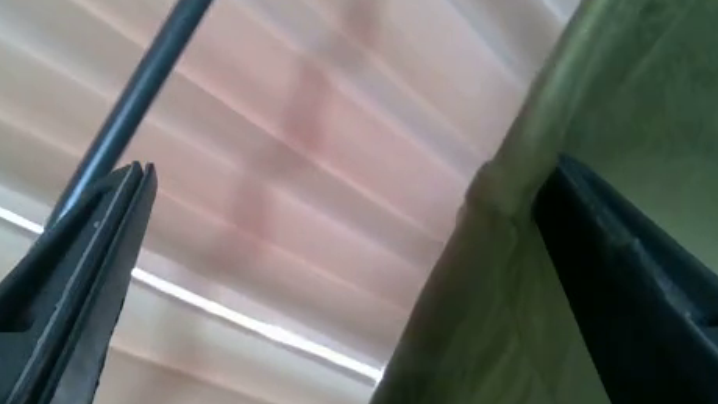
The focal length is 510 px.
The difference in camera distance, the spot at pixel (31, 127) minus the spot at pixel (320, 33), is -17.7 cm.
